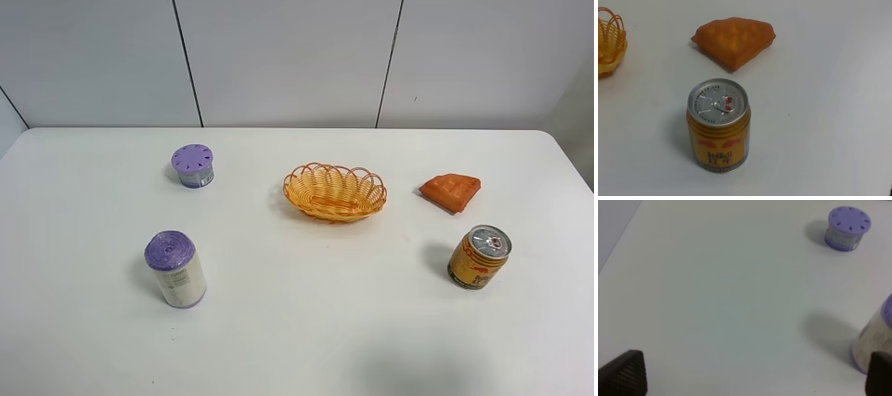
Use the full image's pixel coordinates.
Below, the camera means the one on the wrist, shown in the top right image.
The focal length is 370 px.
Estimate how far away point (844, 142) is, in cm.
43.0
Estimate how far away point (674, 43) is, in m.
0.538
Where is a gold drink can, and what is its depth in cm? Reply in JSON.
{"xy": [718, 124], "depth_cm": 34.7}
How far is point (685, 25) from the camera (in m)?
0.563
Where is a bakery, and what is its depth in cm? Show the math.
Pixel: (733, 41)
Endpoints: (709, 55), (755, 20)
Size in pixels = √((755 − 709)² + (55 − 20)²) = 58 px
Actual size ≈ 8.0 cm
Depth = focal length × actual size / size in pixels = 370 × 8.0 / 58 = 51.0 cm
